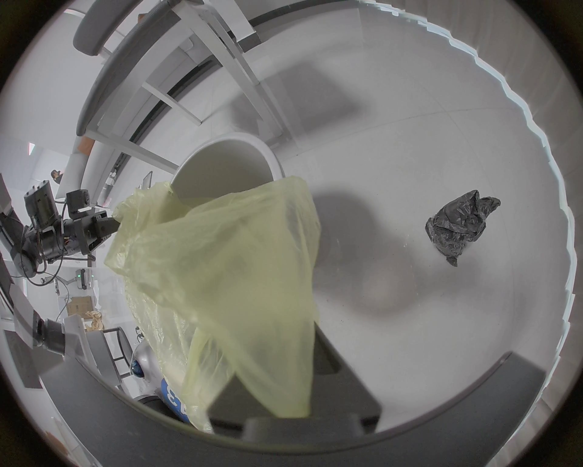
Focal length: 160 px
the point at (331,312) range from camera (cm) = 33.4
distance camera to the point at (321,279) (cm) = 35.1
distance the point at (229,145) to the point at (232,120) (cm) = 50.2
